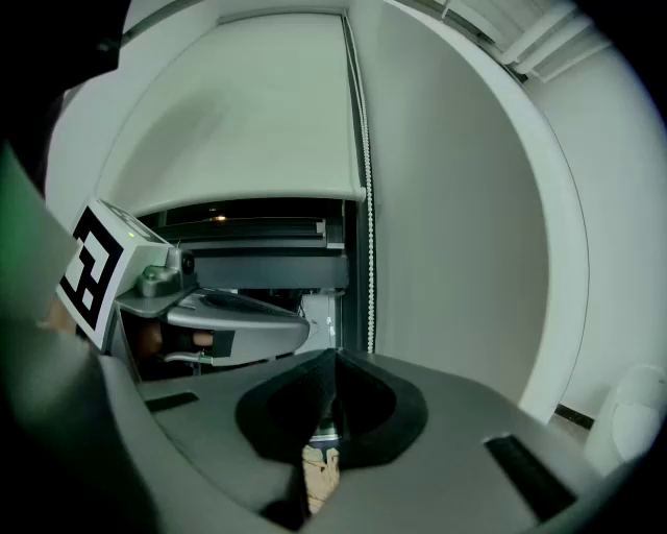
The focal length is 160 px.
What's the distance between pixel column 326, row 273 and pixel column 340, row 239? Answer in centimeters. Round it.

7 centimeters

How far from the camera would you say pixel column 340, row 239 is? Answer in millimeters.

307 millimeters

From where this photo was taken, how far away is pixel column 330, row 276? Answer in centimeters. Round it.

32 centimeters

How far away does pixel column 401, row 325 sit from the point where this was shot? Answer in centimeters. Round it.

20 centimeters

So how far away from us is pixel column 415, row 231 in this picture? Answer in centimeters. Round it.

17 centimeters

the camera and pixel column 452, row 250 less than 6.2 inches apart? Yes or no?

yes

